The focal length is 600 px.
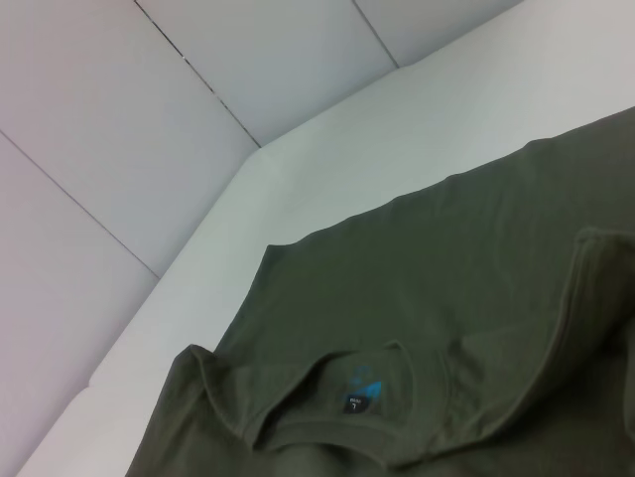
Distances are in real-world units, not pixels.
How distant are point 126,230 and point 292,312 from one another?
1.630 feet

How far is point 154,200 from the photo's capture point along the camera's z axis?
105.3 centimetres

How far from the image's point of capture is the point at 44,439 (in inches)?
32.46

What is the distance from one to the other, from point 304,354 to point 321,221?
0.782 feet

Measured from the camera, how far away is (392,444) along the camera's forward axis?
39.0 cm

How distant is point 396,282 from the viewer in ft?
1.733

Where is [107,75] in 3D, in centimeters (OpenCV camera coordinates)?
(-36.0, -27.8, 101.7)

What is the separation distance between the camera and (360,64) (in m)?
1.018

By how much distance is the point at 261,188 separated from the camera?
1.022 meters

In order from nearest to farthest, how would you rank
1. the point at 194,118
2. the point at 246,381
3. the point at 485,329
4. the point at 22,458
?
the point at 485,329 < the point at 246,381 < the point at 22,458 < the point at 194,118

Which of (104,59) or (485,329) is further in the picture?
(104,59)

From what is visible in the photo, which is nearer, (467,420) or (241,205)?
(467,420)

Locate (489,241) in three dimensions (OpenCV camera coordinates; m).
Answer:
(0.134, 0.001, 0.482)

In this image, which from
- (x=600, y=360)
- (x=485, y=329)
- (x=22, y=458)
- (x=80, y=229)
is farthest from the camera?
(x=80, y=229)

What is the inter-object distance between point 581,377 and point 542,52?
1.538 ft

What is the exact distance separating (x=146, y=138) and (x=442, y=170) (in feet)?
2.028

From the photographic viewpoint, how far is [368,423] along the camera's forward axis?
419 millimetres

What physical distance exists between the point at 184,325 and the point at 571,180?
0.521 metres

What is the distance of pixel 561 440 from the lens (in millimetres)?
314

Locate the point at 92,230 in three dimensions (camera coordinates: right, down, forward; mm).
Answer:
(-364, -17, 960)

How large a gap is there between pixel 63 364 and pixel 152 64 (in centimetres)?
54.1

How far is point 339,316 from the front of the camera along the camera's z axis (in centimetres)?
54.7

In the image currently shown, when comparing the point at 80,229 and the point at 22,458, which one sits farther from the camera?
the point at 80,229
